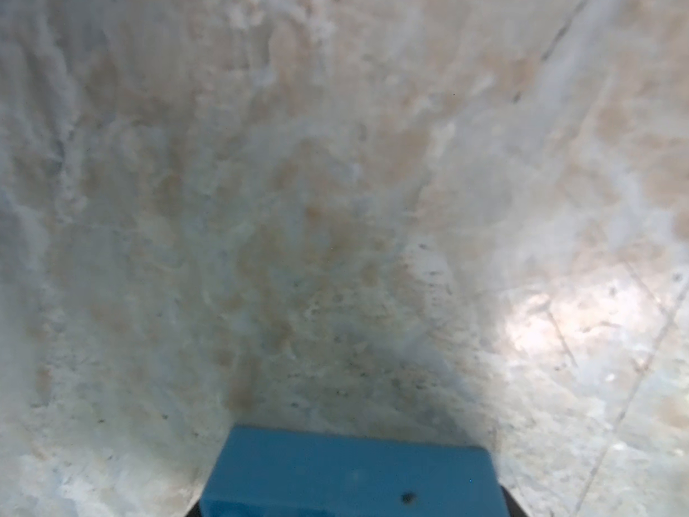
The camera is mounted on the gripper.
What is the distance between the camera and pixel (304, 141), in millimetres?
69
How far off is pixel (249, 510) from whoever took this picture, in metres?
0.074
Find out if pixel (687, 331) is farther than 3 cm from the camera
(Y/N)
Y.
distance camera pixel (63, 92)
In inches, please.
2.8
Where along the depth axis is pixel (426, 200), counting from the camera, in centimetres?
7.0
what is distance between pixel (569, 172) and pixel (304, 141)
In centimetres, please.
4.6
